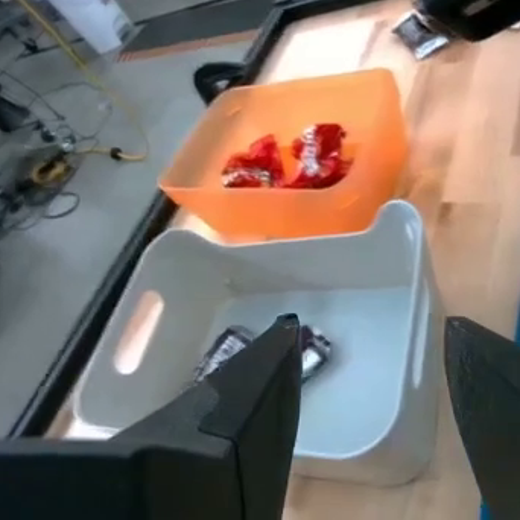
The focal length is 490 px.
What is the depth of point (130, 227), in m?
2.160
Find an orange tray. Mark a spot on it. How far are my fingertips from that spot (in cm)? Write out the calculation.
Where the fingertips would meet: at (375, 337), depth ≈ 11.0 cm
Orange tray: at (362, 108), depth ≈ 40.5 cm
Ahead = object depth - fingertip depth = 40.5 - 11.0 = 29.5 cm
Right of the fingertips ≈ 1.7 cm
Down from the fingertips ≈ -13.6 cm
Distance = √(ahead² + right² + down²) = √(29.5² + 1.7² + (-13.6)²) = 32.5 cm
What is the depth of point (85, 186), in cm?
256.0
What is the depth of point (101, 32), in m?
3.561
